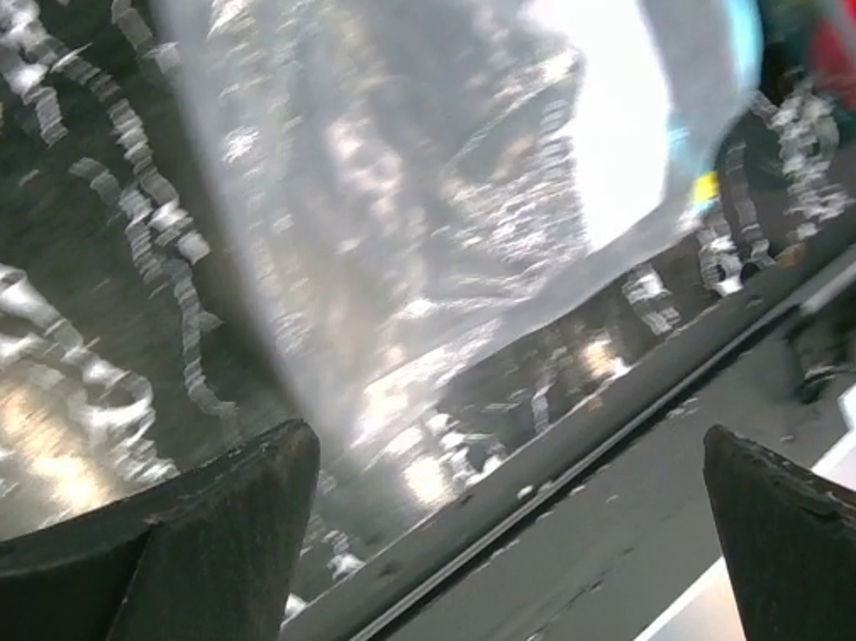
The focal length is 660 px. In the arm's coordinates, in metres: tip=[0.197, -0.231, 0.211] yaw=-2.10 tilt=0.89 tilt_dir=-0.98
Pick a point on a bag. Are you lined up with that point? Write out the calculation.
Bag: pixel (436, 143)
Spot straight below the gripper: (322, 355)
Offset right in the image ≈ 0.059 m
Offset up in the image ≈ 0.109 m
Image right, in the arm's axes = (cos(yaw), sin(yaw)) = (cos(-2.10), sin(-2.10)) = (-0.505, -0.863)
Image up, in the arm's axes = (-sin(yaw), cos(yaw)) = (0.863, -0.505)
Move = offset right · image right + offset up · image up = 0.059 · (-0.505, -0.863) + 0.109 · (0.863, -0.505) = (0.064, -0.106) m
New position = tip + move = (0.197, -0.231) + (0.064, -0.106) = (0.261, -0.337) m
Length of the move = √(0.064² + (-0.106)²) = 0.124 m
Lined up (within 0.02 m)? 0.124 ≥ 0.02, so no
